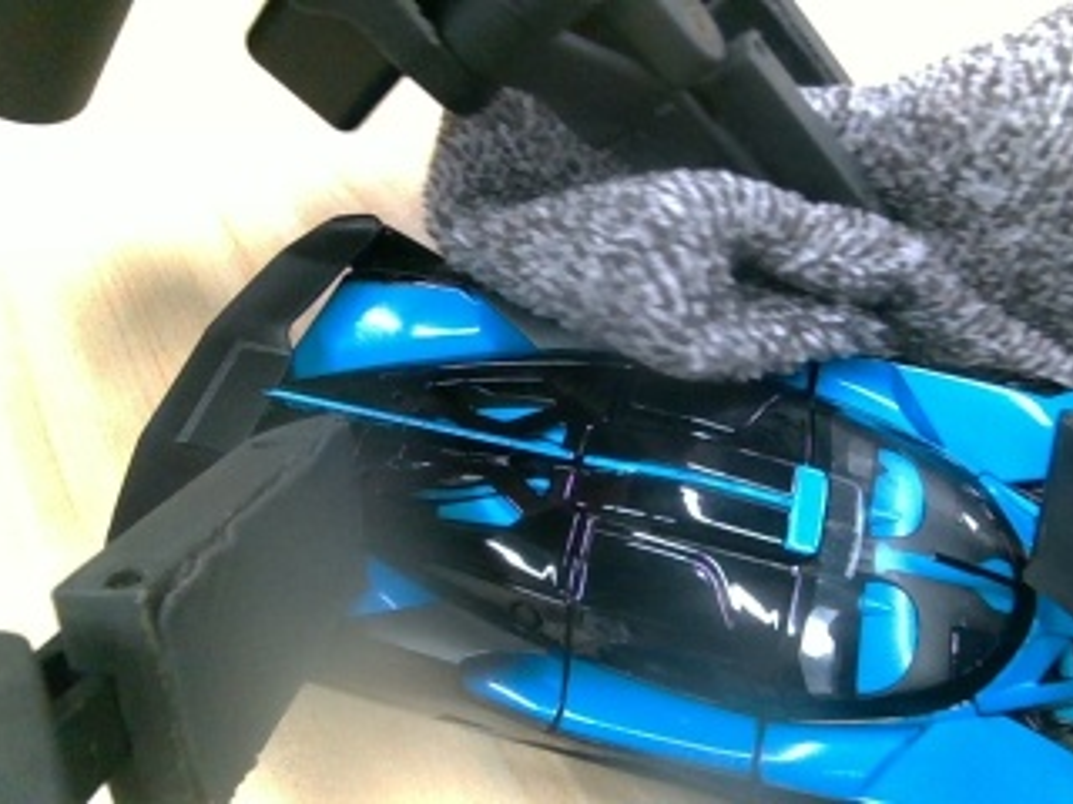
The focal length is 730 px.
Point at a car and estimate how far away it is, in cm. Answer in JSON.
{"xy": [695, 567], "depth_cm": 8.1}
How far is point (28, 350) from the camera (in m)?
0.148
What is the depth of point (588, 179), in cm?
10.1
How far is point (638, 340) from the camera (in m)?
0.093
